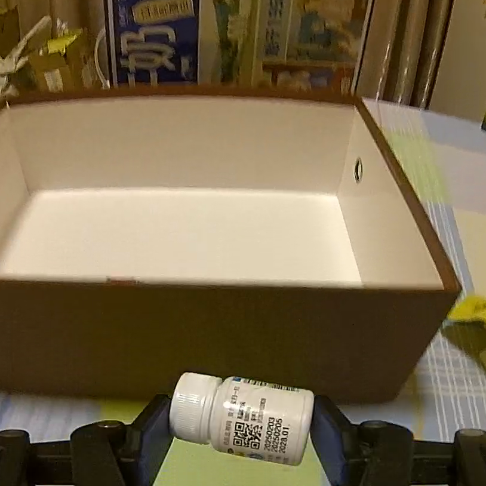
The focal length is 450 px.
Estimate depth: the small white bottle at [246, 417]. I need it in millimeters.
It's 135 mm away.
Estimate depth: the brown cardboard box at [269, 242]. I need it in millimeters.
It's 409 mm away.
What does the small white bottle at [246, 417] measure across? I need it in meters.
0.025 m wide.
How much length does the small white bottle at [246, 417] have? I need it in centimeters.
4.4 cm end to end.
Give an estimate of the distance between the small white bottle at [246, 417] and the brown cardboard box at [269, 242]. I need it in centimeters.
28.8 cm
